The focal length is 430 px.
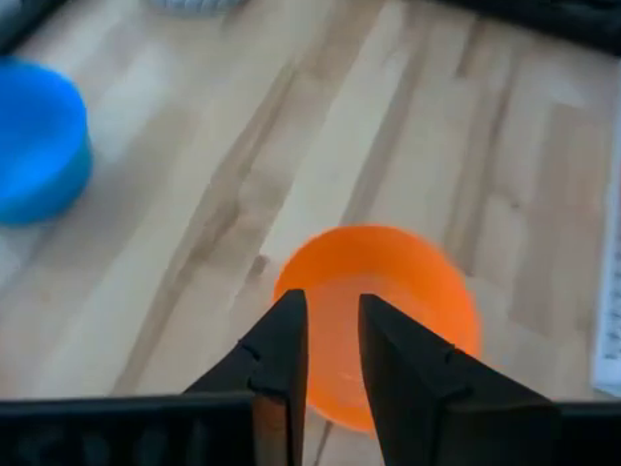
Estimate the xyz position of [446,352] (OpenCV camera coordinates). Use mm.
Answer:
(23, 20, 74)

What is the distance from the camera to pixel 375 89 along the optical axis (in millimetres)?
378

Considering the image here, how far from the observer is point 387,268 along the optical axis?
0.942ft

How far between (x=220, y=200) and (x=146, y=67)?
15.2 cm

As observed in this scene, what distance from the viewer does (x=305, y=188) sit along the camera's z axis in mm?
329

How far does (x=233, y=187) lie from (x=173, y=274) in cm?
8.0

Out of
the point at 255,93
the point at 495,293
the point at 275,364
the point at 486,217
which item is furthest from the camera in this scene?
the point at 255,93

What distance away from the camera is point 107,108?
0.349 metres

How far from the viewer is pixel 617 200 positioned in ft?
1.111

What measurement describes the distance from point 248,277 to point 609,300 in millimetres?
252

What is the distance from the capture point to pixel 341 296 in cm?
29.0

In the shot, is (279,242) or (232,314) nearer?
(232,314)

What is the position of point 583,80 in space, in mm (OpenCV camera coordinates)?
(250, -140, 399)

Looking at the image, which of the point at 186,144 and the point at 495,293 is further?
the point at 186,144

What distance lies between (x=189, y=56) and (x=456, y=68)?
24.2cm

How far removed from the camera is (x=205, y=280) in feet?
0.955

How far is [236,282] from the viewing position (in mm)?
292

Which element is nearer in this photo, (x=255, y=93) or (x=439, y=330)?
(x=439, y=330)

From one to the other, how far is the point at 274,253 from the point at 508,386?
0.247m

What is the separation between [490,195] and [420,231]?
0.219 feet

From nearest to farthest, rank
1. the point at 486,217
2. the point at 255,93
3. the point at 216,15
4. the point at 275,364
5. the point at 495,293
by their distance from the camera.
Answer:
1. the point at 275,364
2. the point at 495,293
3. the point at 486,217
4. the point at 255,93
5. the point at 216,15

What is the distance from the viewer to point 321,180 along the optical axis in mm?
333

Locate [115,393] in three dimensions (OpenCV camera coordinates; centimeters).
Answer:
(-11.9, 9.7, 25.5)
